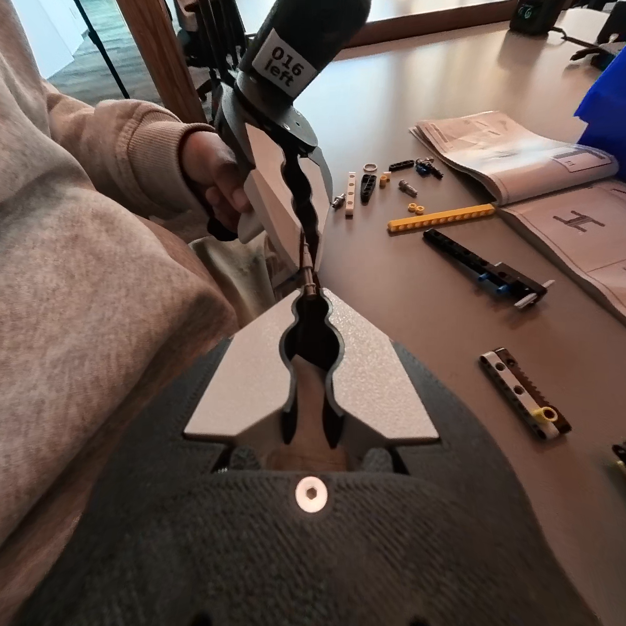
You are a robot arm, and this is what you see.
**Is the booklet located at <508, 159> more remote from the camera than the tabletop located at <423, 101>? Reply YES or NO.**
NO

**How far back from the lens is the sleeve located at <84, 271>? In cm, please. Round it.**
14cm

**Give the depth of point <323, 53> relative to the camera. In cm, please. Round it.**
18cm

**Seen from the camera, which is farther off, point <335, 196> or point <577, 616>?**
point <335, 196>

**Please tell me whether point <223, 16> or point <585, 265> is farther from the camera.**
point <223, 16>

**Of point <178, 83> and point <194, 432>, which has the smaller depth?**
point <194, 432>

